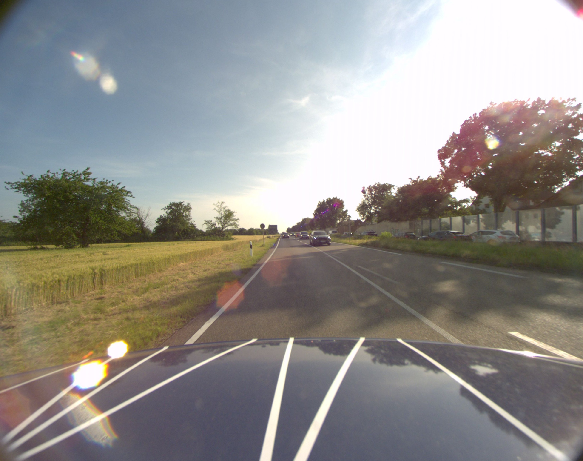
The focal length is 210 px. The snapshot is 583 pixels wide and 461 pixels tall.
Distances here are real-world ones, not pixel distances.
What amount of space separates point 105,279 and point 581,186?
5483cm

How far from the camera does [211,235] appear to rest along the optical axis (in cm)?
4070

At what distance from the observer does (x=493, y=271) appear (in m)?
7.29

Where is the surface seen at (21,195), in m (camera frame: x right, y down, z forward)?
(-24.84, -3.23, 19.39)

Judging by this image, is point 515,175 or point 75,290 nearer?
point 75,290

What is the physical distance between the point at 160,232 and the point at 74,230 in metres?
19.7

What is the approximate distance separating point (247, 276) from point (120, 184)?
78.0 feet

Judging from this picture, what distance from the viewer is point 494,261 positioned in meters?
8.01

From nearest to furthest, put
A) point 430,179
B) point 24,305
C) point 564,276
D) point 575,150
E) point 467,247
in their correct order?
point 24,305, point 564,276, point 467,247, point 575,150, point 430,179

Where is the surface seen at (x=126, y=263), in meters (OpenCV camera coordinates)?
(-7.36, 1.49, 9.31)

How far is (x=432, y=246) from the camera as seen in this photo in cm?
1187

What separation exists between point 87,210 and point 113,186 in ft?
17.7

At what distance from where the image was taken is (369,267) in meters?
8.80

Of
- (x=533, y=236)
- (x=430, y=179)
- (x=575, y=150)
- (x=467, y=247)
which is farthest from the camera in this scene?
(x=430, y=179)

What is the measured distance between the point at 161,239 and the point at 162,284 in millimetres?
35911

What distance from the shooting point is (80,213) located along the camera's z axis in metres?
24.5

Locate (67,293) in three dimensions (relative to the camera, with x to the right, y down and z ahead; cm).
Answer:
(-635, 178, 592)

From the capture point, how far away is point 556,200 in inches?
1280

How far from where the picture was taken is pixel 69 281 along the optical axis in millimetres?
6032

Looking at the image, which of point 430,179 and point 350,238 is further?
point 430,179

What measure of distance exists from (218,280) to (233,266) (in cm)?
261

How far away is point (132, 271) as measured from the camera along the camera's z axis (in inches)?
323

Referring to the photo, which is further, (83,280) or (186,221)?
(186,221)
